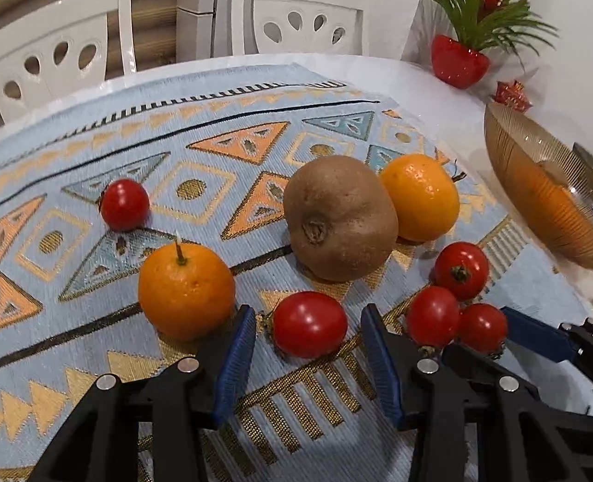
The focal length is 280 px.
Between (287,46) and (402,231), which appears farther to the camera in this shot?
(287,46)

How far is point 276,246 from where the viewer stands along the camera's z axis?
0.154 metres

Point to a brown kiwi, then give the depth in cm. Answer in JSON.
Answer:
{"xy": [341, 218], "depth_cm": 11.7}

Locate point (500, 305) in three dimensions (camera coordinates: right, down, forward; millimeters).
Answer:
(133, 42, 148)

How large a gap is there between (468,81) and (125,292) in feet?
2.499

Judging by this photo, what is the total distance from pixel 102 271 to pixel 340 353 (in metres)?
0.129

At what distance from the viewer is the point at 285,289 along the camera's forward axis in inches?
5.47

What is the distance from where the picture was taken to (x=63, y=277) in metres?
0.117

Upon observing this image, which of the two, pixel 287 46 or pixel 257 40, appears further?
pixel 287 46

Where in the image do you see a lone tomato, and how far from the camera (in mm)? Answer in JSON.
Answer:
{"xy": [124, 203], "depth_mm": 130}

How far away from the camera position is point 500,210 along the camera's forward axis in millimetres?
208

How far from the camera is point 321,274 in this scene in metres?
0.135

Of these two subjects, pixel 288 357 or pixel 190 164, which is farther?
pixel 190 164

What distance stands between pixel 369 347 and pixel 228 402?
6.0 cm

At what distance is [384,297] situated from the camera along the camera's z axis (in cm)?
14.4

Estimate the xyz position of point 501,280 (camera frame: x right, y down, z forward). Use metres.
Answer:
(0.143, 0.028, 0.161)

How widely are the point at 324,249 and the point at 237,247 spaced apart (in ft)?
0.171

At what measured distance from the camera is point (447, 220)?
15.0 cm

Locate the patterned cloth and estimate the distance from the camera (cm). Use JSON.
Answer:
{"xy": [74, 353], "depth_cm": 9.7}

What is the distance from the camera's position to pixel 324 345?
0.352 ft
